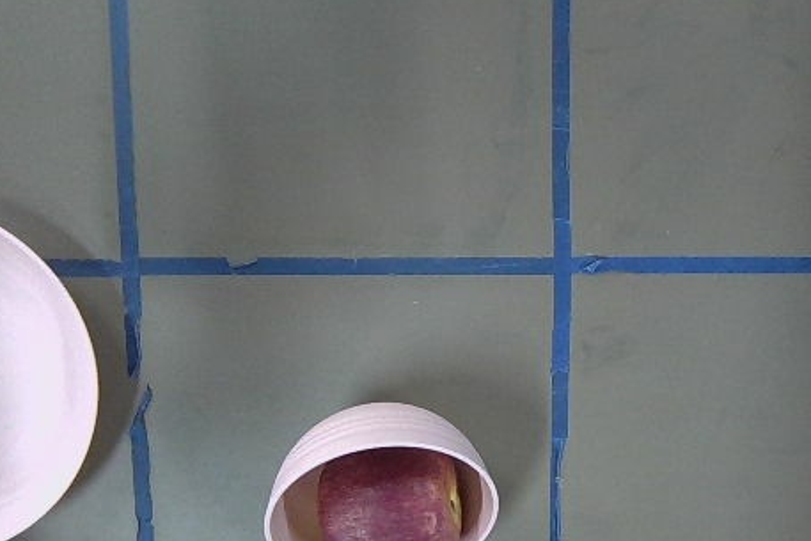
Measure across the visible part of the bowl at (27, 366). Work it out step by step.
Actual span ≈ 15.5 cm
Edges: (28, 247), (28, 527)
Apparent span = 527 − 247 = 280 px
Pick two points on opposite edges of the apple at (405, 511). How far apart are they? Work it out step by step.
Actual span ≈ 7.2 cm
Edges: (320, 525), (460, 503)
Apparent span = √((460 − 320)² + (525 − 503)²) = 142 px
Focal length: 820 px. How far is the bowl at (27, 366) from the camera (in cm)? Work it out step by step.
Distance = focal length × actual span ÷ apparent span = 820 × 15.5 ÷ 280 = 45.4 cm
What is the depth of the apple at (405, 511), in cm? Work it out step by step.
Distance = focal length × actual span ÷ apparent span = 820 × 7.2 ÷ 142 = 41.6 cm
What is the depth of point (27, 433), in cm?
47.3
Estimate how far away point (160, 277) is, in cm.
46.9
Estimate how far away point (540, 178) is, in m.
0.47
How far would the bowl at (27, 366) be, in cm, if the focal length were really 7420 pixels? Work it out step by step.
Distance = focal length × actual span ÷ apparent span = 7420 × 15.5 ÷ 280 = 410.8 cm
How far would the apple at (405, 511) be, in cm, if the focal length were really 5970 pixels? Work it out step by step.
Distance = focal length × actual span ÷ apparent span = 5970 × 7.2 ÷ 142 = 302.7 cm
